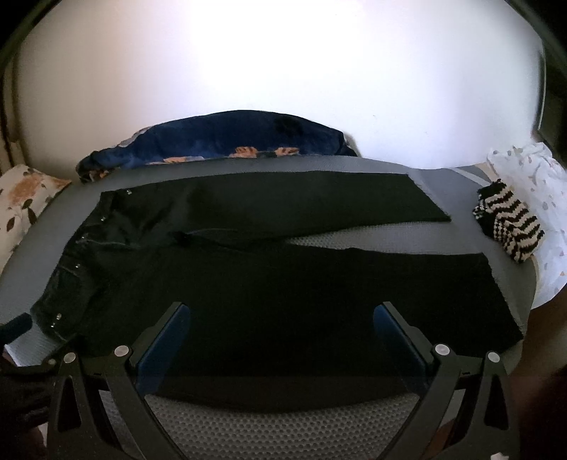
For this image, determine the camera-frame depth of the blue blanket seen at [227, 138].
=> 48.0 centimetres
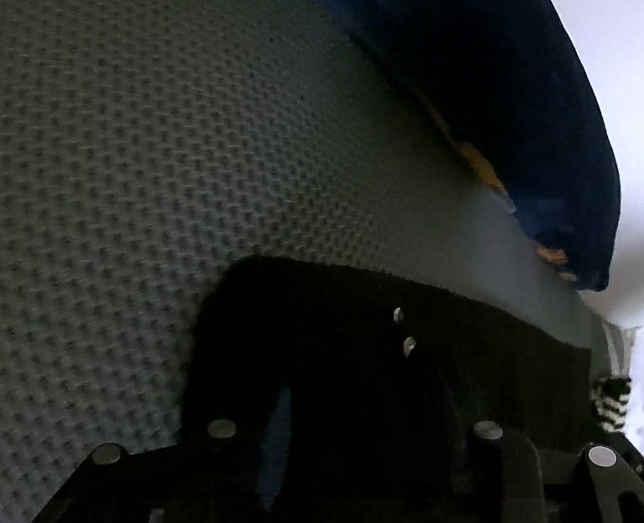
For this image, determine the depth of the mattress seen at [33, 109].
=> 8.9 centimetres
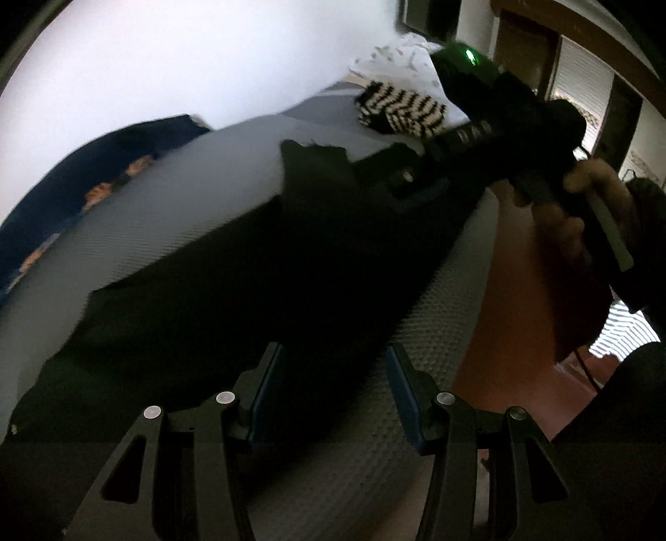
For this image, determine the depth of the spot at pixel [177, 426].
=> 6.4 centimetres
